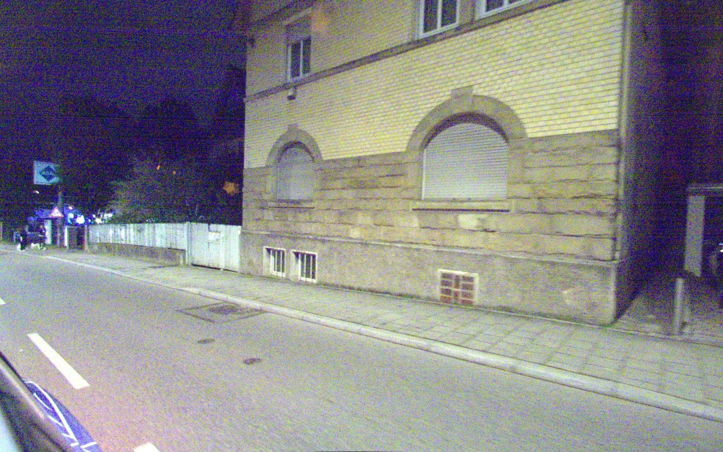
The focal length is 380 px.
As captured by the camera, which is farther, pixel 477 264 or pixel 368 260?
pixel 368 260

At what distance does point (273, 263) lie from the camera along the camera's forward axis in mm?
10509

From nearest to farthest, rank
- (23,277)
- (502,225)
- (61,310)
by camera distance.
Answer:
1. (502,225)
2. (61,310)
3. (23,277)

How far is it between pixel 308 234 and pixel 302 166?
1.79 metres

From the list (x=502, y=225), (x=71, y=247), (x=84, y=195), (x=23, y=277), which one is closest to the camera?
(x=502, y=225)

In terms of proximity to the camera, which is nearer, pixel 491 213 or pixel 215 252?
pixel 491 213

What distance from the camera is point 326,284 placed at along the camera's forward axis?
8609 mm

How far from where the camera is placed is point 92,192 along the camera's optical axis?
28.7 metres

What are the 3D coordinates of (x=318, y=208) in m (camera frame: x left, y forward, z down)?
(0.88, 8.93, -0.38)

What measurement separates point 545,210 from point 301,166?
19.8ft

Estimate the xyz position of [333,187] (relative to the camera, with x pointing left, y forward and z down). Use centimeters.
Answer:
(53, 866, -83)

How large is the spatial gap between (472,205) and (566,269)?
1.72 m

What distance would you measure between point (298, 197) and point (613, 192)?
22.4 ft

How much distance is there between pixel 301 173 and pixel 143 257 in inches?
402

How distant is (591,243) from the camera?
5.27 meters

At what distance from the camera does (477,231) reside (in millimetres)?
6319

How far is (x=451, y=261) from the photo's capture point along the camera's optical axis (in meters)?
6.60

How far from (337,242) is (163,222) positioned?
11.0 metres

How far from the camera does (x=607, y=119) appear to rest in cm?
516

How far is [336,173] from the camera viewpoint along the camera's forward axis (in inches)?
338

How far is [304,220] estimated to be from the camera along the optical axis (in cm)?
930

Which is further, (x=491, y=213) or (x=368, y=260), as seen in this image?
(x=368, y=260)

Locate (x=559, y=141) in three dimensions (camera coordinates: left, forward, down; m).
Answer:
(-3.00, 5.55, -1.20)
